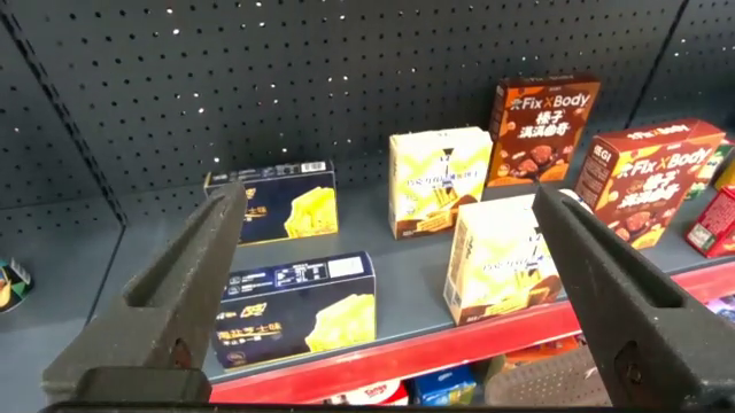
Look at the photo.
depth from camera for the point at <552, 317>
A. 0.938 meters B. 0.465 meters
B
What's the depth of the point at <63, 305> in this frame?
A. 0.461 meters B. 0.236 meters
A
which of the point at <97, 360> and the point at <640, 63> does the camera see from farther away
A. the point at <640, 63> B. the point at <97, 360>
A
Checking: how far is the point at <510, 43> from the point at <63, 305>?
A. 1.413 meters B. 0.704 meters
B
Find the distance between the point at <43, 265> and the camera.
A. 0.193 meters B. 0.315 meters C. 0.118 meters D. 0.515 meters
D
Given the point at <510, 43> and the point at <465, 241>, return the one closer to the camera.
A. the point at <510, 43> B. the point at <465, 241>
B
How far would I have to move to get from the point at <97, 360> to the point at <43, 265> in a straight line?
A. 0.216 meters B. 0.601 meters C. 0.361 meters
B
